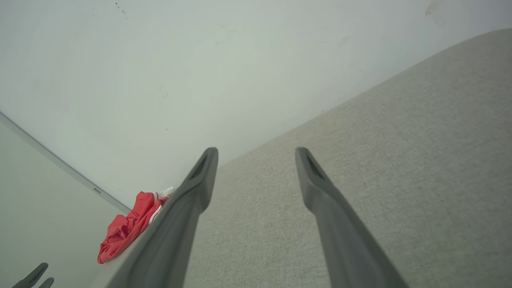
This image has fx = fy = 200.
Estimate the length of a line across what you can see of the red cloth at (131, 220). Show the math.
Actual size: about 26.2 cm
Edges: (98, 255), (157, 195)
Apparent size = sqrt((157 - 98)^2 + (255 - 195)^2) = 84 px
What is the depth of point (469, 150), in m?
0.186
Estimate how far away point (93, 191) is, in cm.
97.3
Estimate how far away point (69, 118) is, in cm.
77.8
